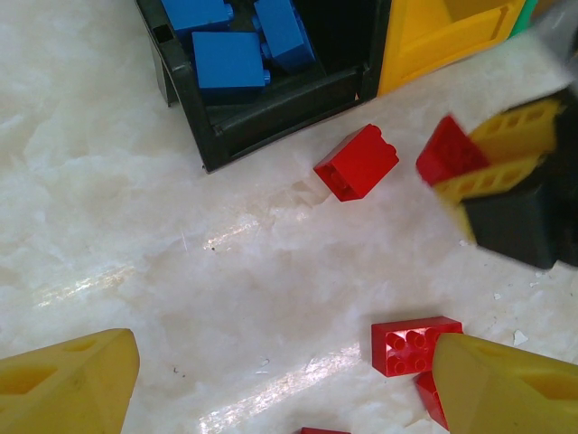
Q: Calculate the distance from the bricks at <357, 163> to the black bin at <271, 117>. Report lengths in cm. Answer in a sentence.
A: A string stretched from the bricks at <357, 163> to the black bin at <271, 117> would measure 6.2 centimeters.
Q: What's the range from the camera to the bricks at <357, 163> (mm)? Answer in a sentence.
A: Relative to the camera, the bricks at <357, 163> sits at a depth of 224 millimeters.
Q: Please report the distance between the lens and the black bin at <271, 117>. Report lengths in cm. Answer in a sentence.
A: The black bin at <271, 117> lies at roughly 20.2 centimeters from the camera.
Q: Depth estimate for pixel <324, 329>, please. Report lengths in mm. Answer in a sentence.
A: From where the picture was taken, pixel <324, 329> is about 249 millimeters away.
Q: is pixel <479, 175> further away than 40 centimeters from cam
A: no
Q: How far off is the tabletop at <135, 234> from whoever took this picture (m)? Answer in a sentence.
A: The z-distance from the camera to the tabletop at <135, 234> is 0.218 meters.
